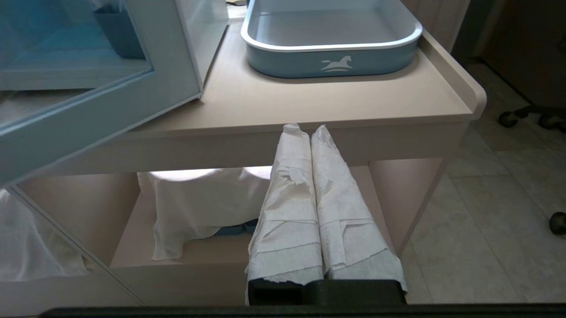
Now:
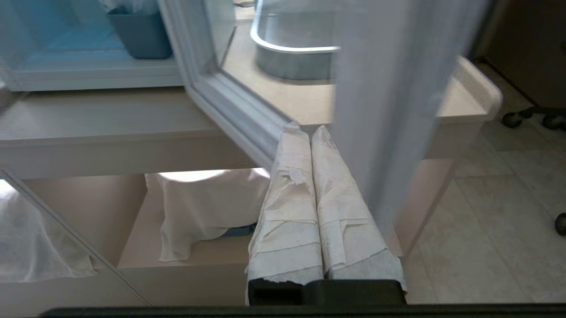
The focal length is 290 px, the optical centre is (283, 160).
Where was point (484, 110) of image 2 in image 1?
[470, 110]
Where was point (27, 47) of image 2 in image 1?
[14, 46]
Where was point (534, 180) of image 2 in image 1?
[529, 180]
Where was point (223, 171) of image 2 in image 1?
[214, 170]
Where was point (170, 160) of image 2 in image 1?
[158, 159]
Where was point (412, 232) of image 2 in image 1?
[404, 231]
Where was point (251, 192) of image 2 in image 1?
[243, 191]
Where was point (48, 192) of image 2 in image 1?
[38, 191]
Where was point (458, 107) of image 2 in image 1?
[443, 106]
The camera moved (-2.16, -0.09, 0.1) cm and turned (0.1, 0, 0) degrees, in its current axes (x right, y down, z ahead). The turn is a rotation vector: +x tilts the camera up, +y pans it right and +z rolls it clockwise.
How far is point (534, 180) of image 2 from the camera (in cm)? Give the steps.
In image 1: (529, 180)
Lens distortion: small
With the camera's turn undone = (529, 180) rotated by (-0.1, 0, 0) degrees = (529, 181)
Shift in x = 529 − 534 = -5 px, too small to triangulate
Depth by eye ≈ 145.4 cm
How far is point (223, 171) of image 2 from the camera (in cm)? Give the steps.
In image 1: (214, 170)
Lens distortion: small
With the camera's turn undone = (214, 170) rotated by (-0.1, 0, 0) degrees = (214, 171)
Shift in x = 214 − 223 = -9 px, too small to triangulate
Depth by eye ≈ 72.6 cm
